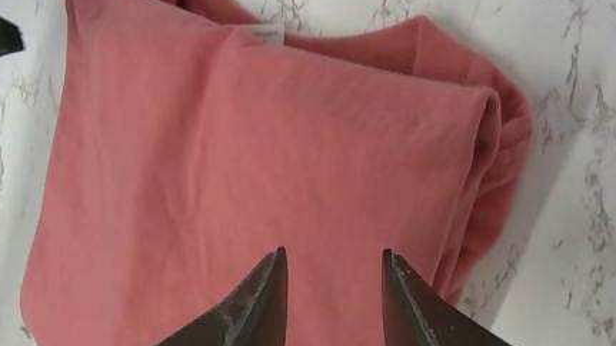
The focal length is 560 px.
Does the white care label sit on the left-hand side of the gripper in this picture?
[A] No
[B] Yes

[B] Yes

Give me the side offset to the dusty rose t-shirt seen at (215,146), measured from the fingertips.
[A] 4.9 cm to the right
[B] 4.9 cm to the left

[B] 4.9 cm to the left

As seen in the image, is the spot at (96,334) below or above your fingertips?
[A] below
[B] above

[A] below

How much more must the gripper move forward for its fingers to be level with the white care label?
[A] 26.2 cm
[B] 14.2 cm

[B] 14.2 cm

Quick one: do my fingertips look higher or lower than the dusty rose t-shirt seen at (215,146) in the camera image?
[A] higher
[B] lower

[B] lower

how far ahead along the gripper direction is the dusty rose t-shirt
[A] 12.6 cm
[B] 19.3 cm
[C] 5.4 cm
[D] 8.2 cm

[D] 8.2 cm

